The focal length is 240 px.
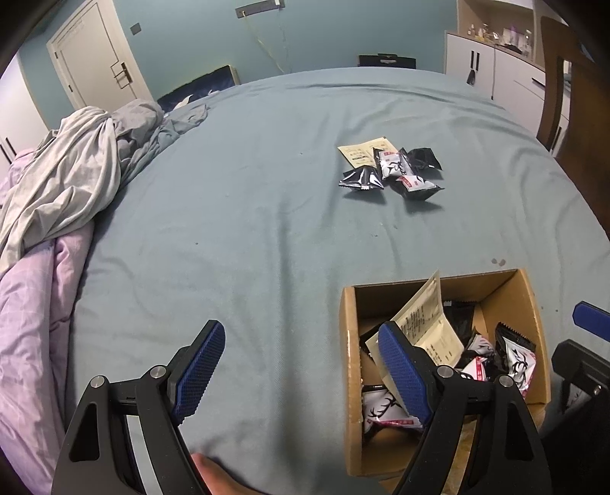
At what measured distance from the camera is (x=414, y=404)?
6.5 cm

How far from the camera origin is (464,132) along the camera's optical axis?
367 mm

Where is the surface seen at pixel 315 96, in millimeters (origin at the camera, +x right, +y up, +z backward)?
(36, 442, -527)

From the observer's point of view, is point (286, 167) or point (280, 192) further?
point (286, 167)

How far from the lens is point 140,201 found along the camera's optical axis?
1.311 ft

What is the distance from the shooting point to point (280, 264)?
262mm

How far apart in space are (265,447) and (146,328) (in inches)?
7.95

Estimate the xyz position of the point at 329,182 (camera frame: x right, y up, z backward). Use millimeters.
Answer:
(39, 109, -322)

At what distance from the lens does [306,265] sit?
25.8 cm

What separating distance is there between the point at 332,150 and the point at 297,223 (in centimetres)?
16.6

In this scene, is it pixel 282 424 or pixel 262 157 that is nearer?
pixel 282 424

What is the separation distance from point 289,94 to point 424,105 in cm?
38.2

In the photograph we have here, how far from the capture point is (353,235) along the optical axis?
0.269 m

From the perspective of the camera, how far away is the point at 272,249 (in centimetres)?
27.5

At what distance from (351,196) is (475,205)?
0.621 feet

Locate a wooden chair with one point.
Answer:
[575, 96]

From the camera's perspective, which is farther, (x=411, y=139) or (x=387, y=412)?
(x=411, y=139)

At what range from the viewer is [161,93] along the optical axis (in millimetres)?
1323
